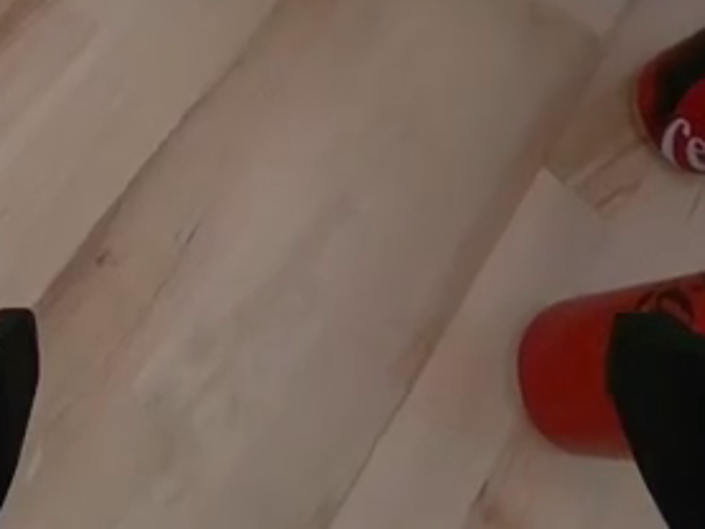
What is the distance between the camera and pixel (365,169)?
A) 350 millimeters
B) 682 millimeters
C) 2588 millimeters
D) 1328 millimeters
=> A
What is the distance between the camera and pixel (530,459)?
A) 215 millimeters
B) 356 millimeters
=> B
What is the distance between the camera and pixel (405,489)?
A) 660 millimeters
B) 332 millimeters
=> B
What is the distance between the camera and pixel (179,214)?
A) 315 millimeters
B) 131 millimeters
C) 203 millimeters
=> A
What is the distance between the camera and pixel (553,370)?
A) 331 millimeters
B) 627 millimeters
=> A
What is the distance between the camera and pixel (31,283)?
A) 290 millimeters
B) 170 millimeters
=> A
